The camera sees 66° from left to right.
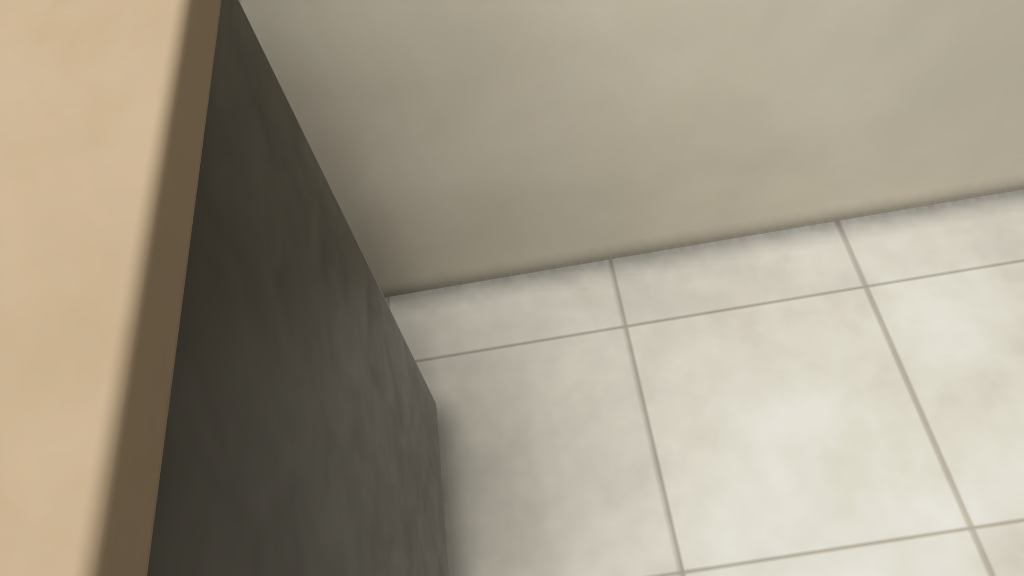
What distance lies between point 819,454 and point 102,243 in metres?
0.94

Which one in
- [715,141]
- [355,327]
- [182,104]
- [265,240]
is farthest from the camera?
[715,141]

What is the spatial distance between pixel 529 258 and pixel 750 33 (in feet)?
1.51

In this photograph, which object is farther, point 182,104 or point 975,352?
point 975,352

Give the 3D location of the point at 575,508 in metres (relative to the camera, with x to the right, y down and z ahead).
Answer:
(0.082, 0.284, 1.026)

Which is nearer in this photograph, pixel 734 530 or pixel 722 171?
pixel 734 530

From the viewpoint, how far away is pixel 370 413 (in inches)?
28.18

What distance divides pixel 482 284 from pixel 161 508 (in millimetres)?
910

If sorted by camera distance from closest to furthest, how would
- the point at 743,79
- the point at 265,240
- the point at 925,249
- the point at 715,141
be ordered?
the point at 265,240 → the point at 743,79 → the point at 715,141 → the point at 925,249

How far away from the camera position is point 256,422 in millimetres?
448

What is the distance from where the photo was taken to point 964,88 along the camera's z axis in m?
1.00

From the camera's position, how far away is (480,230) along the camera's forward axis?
3.699ft

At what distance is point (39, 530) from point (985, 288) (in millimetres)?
1200

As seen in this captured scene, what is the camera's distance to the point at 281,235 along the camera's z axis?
0.55 meters

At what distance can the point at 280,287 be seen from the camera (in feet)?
1.73

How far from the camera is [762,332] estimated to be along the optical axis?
3.700 ft

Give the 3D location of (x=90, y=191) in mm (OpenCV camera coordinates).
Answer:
(-165, -38, 311)

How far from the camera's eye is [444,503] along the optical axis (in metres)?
1.05

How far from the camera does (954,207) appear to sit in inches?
47.24

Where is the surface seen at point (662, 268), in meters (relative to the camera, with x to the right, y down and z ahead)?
(0.228, -0.030, 1.206)

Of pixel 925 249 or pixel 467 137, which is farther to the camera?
pixel 925 249

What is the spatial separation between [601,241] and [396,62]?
0.45m

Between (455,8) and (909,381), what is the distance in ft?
2.49
